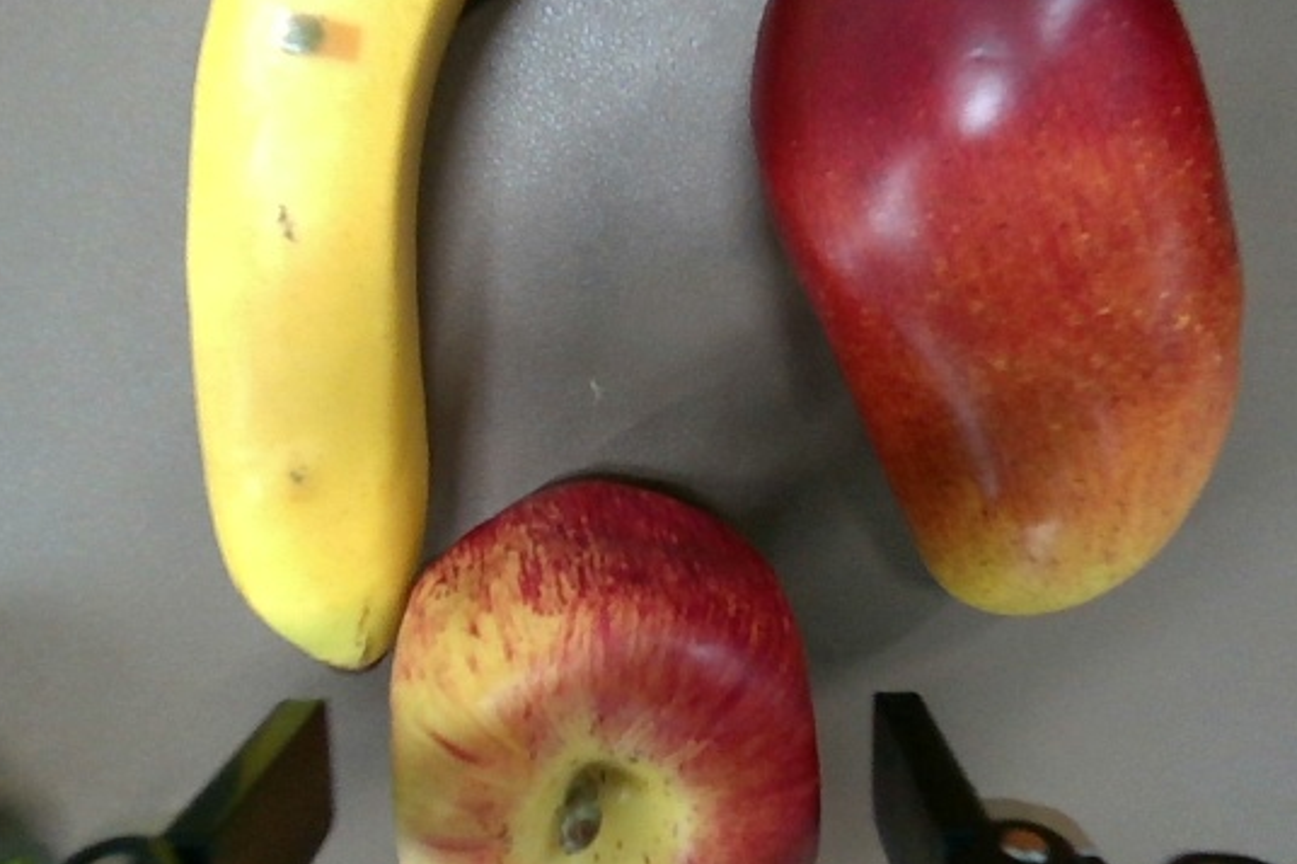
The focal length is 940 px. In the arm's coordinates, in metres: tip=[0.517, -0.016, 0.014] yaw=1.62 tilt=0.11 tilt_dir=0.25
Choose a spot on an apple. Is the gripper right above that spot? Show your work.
Apple: pixel (608, 715)
Spot straight below the gripper: (606, 718)
Offset right in the picture ≈ 0.002 m
Offset up in the picture ≈ 0.020 m
Picture right, in the arm's axes = (cos(yaw), sin(yaw)) = (cos(1.62), sin(1.62)) = (-0.049, 0.999)
Picture up, in the arm's axes = (-sin(yaw), cos(yaw)) = (-0.999, -0.049)
Move = offset right × picture right + offset up × picture up = 0.002 × (-0.049, 0.999) + 0.020 × (-0.999, -0.049) = (-0.020, 0.001) m
Target = tip + move = (0.517, -0.016) + (-0.020, 0.001) = (0.497, -0.015) m
Length of the move = √((-0.020)² + 0.001²) = 0.02002 m
Lined up (within 0.02 m)? 0.02002 ≥ 0.02, so no
